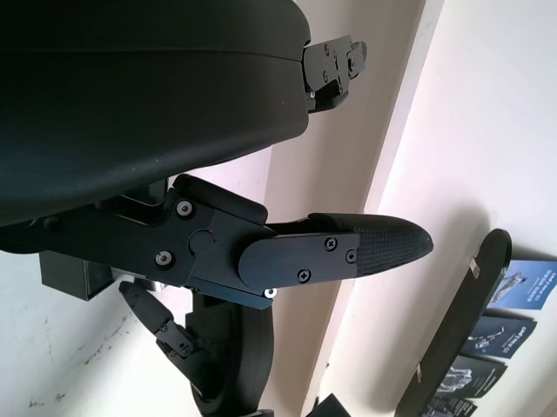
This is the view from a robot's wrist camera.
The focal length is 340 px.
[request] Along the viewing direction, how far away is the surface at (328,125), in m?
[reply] 0.591 meters
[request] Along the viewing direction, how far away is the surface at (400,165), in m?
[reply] 0.572 meters
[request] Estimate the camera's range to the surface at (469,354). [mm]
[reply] 627 millimeters
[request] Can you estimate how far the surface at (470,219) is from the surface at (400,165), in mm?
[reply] 156 millimeters
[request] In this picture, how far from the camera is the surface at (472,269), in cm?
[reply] 59.9 centimeters
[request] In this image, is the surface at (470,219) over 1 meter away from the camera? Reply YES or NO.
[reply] NO
